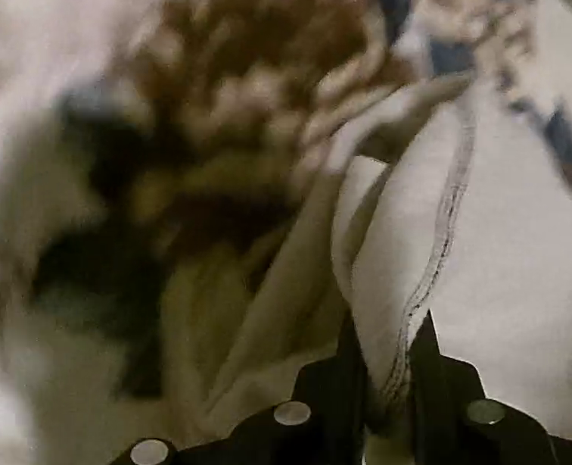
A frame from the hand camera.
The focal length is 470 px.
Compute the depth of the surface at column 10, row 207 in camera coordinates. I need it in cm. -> About 13.3 centimetres from the camera.
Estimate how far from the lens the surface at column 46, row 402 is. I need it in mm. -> Looks like 134 millimetres.
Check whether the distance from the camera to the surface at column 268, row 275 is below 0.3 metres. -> yep
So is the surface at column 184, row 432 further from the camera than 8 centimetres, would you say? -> yep
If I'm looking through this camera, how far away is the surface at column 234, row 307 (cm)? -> I'd say 16.6 centimetres.
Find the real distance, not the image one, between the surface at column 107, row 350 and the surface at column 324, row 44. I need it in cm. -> My estimate is 14.9 centimetres.
